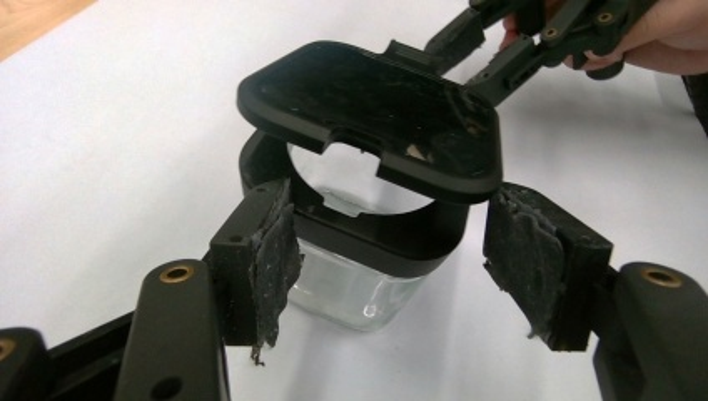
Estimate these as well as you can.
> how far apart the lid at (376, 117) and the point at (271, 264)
4.7 cm
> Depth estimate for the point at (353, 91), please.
10.7 cm
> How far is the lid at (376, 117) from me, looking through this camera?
9.8 cm
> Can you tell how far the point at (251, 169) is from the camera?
10.4 cm
